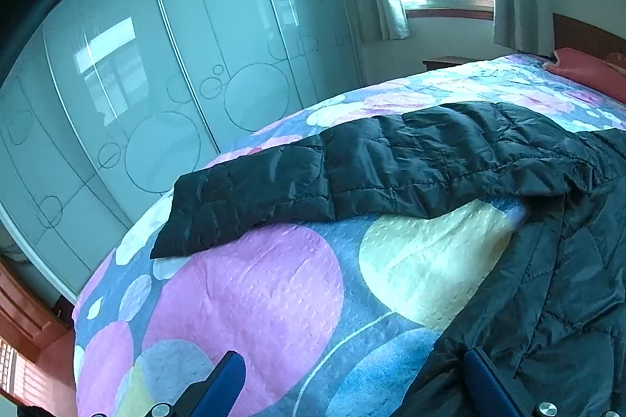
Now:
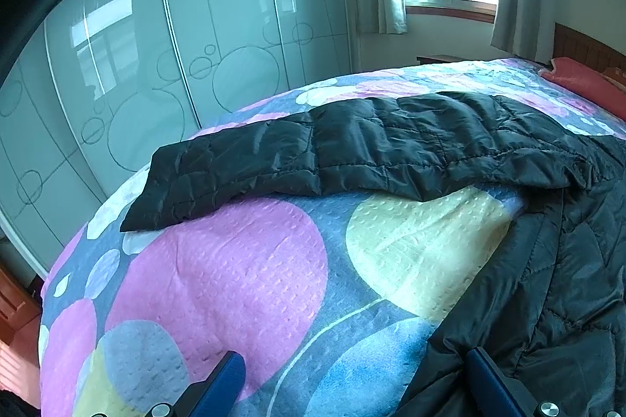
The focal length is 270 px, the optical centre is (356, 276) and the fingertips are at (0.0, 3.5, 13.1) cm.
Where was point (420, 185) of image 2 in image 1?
[425, 203]
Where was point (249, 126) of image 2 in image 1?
[264, 153]
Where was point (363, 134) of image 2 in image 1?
[371, 157]
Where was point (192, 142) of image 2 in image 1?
[211, 170]
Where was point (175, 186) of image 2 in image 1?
[199, 215]
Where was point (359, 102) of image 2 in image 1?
[366, 123]
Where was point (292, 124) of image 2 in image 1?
[305, 149]
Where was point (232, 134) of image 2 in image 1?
[248, 162]
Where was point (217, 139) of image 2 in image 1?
[235, 168]
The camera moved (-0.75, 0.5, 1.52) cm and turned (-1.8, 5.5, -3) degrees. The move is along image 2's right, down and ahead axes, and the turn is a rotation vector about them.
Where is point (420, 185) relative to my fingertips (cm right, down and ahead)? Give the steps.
In image 1: (425, 203)
Lens distortion: small
With the camera's turn undone = (425, 203) rotated by (1.8, -5.5, 3) degrees = (402, 198)
Disparity in x = 402 - 420 = -18 px
Pixels from centre = 402 - 356 = 46 px
Depth = (focal length * move right - pixels from centre * move ahead) / disparity = (270 * (-0.75) - 46 * 1.52) / (-18) = (-202.5 - 69.92) / (-18) = -272.42 / (-18) = 15.1 cm
Right of the camera ≈ 3.8 cm
Down from the camera ≈ -5.5 cm
From the fingertips = (right, down, depth) - fingertips = (3.8, -5.5, 15.1) - (0.0, 3.5, 13.1) = (3.8, -9.0, 2.0) cm
Between the fingers? no
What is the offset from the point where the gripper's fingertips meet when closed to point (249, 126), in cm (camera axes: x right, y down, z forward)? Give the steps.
In image 1: (264, 153)
Lens distortion: too large to triangulate
Depth by eye ≈ 20.5 cm
Right of the camera ≈ -9.8 cm
Down from the camera ≈ -13.8 cm
From the fingertips = (right, down, depth) - fingertips = (-9.8, -13.8, 20.5) - (0.0, 3.5, 13.1) = (-9.8, -17.3, 7.4) cm
Between the fingers? no
